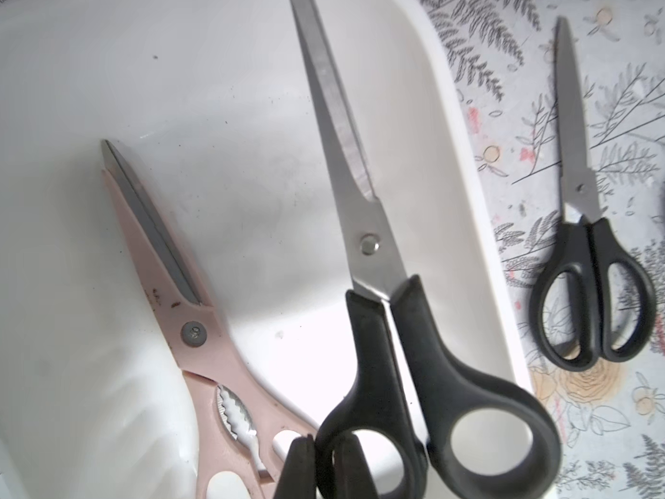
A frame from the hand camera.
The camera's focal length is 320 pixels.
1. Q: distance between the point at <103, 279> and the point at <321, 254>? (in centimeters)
around 10.3 cm
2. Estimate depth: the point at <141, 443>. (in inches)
around 5.5 in
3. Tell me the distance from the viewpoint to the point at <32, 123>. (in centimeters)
around 10.9 cm
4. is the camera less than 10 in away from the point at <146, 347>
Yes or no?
yes
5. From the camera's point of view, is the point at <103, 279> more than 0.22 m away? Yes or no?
no
